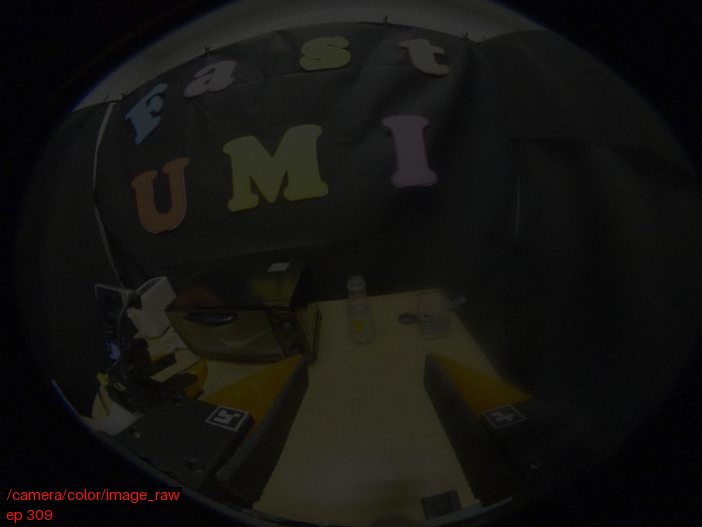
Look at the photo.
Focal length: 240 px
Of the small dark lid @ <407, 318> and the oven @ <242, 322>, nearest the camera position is the oven.
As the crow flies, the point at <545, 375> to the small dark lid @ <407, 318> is 60.5cm.
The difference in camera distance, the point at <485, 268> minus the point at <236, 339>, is 33.2cm.
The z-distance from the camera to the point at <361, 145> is 61.0cm.
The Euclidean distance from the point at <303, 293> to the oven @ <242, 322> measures 14.2cm.
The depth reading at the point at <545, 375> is 54.6cm.
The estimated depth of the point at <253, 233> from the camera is 68.6cm.
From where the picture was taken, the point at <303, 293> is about 48.8cm away.
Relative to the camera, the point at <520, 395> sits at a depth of 7.1cm.
